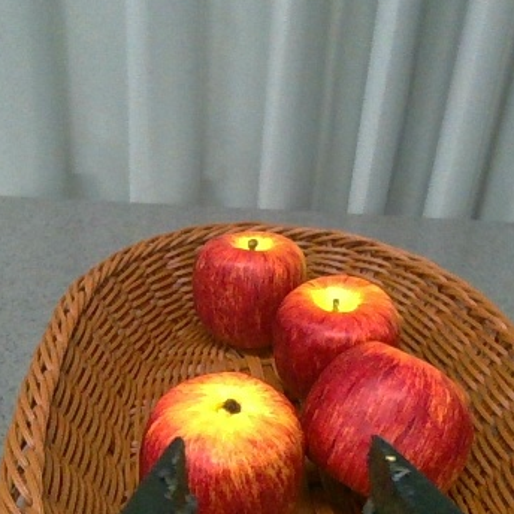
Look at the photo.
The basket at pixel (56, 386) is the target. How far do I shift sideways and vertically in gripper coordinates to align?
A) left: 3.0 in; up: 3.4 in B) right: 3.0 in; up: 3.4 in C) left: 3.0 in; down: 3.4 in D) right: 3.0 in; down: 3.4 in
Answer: C) left: 3.0 in; down: 3.4 in
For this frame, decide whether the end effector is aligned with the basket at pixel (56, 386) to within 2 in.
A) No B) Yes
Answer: A) No
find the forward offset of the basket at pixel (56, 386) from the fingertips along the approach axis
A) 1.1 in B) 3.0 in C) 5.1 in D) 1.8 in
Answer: C) 5.1 in
